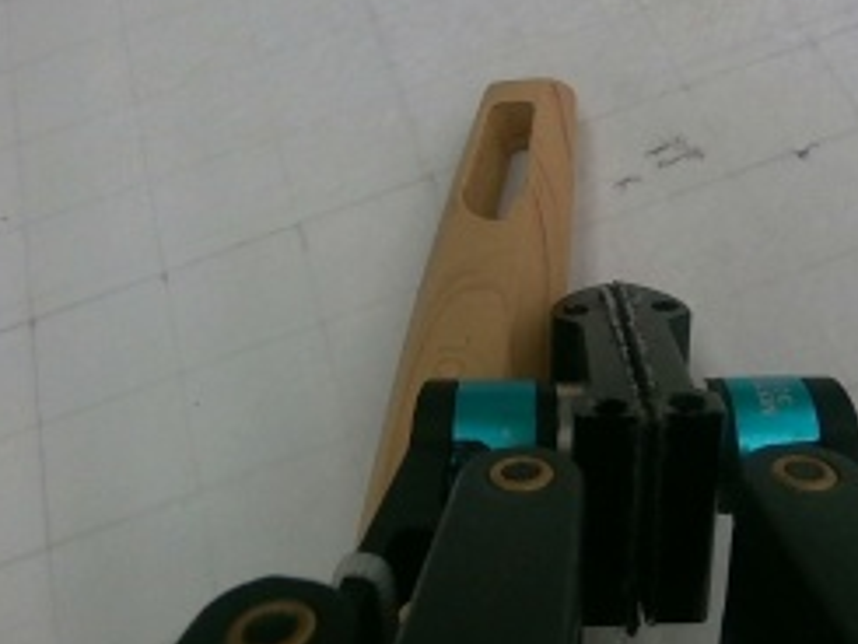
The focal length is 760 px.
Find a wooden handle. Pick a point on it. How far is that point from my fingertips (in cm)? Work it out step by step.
Where the fingertips would meet: at (595, 365), depth ≈ 11.2 cm
Wooden handle: at (492, 288), depth ≈ 9.5 cm
Ahead = object depth - fingertip depth = 9.5 - 11.2 = -1.7 cm
Right of the fingertips ≈ -1.4 cm
Down from the fingertips ≈ -1.1 cm
Distance = √(ahead² + right² + down²) = √((-1.7)² + (-1.4)² + (-1.1)²) = 2.5 cm
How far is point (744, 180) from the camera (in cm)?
12.3
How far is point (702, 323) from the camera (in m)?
0.11
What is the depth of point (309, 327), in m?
0.12
